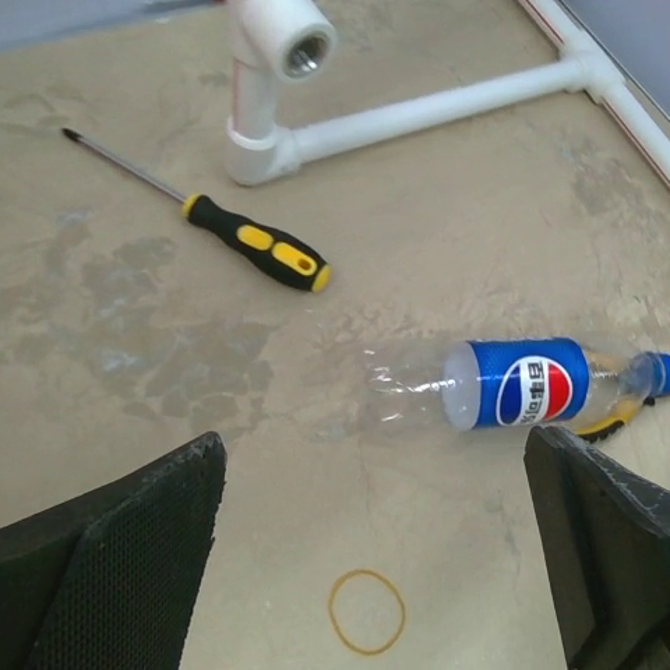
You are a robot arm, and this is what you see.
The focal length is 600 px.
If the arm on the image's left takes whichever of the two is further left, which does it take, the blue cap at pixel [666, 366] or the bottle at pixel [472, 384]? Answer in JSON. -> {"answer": "the bottle"}
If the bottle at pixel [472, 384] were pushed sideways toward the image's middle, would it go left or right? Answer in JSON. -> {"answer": "left"}
